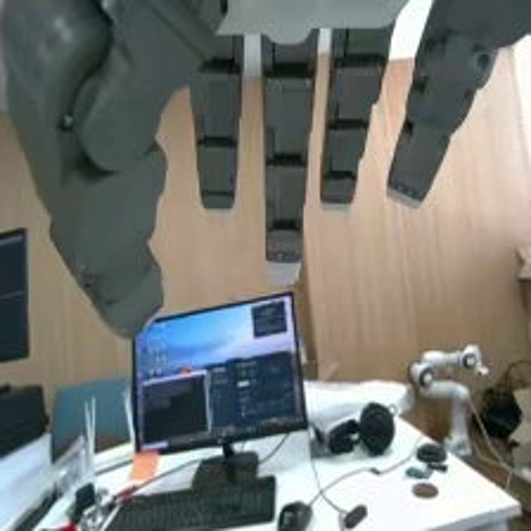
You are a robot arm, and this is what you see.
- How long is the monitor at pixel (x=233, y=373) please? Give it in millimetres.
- 531 millimetres
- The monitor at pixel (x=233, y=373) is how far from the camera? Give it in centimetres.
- 102.5 centimetres
